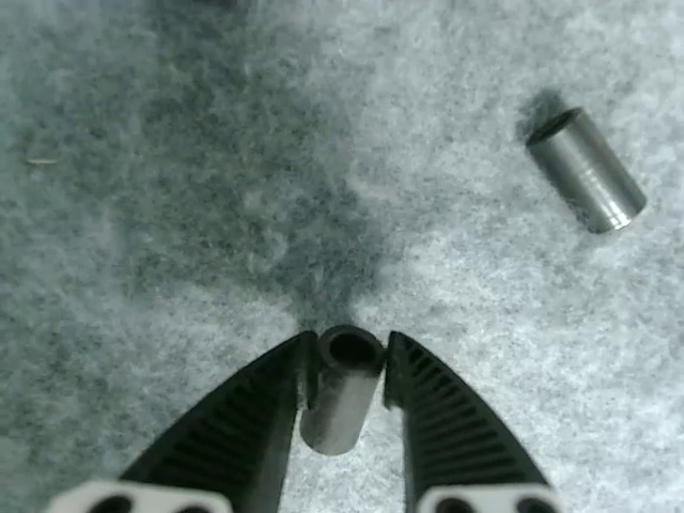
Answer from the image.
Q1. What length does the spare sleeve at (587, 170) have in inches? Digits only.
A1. 1.5

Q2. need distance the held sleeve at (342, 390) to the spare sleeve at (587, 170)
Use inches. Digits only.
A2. 3.6

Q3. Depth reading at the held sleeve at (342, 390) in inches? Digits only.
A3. 4.7

